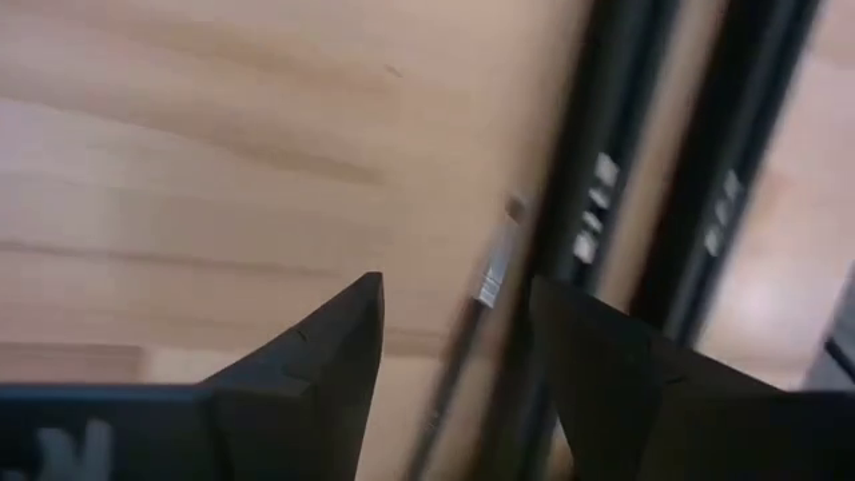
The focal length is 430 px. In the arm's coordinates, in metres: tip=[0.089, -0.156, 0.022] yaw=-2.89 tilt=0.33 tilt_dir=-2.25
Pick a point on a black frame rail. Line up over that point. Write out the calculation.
Black frame rail: at (596, 147)
Where the gripper would land: (425, 279)
Offset right in the picture ~ 0.052 m
Offset up in the picture ~ 0.043 m
Picture right, in the arm's axes = (cos(yaw), sin(yaw)) = (cos(-2.89), sin(-2.89)) = (-0.969, -0.249)
Picture up, in the arm's axes = (-sin(yaw), cos(yaw)) = (0.249, -0.969)
Move = offset right * picture right + offset up * picture up = 0.052 * (-0.969, -0.249) + 0.043 * (0.249, -0.969) = (-0.040, -0.055) m
New position = tip + move = (0.089, -0.156) + (-0.040, -0.055) = (0.049, -0.211) m
Length of the move = sqrt((-0.040)**2 + (-0.055)**2) = 0.068 m
Already lined up (within 0.02 m)? 0.068 >= 0.02, so no
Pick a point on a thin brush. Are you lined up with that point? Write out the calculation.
Thin brush: at (488, 279)
Where the gripper would land: (425, 279)
Offset right in the picture ~ 0.023 m
Offset up in the picture ~ -0.002 m
Picture right, in the arm's axes = (cos(yaw), sin(yaw)) = (cos(-2.89), sin(-2.89)) = (-0.969, -0.249)
Picture up, in the arm's axes = (-sin(yaw), cos(yaw)) = (0.249, -0.969)
Move = offset right * picture right + offset up * picture up = 0.023 * (-0.969, -0.249) + (-0.002) * (0.249, -0.969) = (-0.023, -0.004) m
New position = tip + move = (0.089, -0.156) + (-0.023, -0.004) = (0.066, -0.160) m
Length of the move = sqrt((-0.023)**2 + (-0.004)**2) = 0.023 m
Lined up (within 0.02 m)? 0.023 >= 0.02, so no
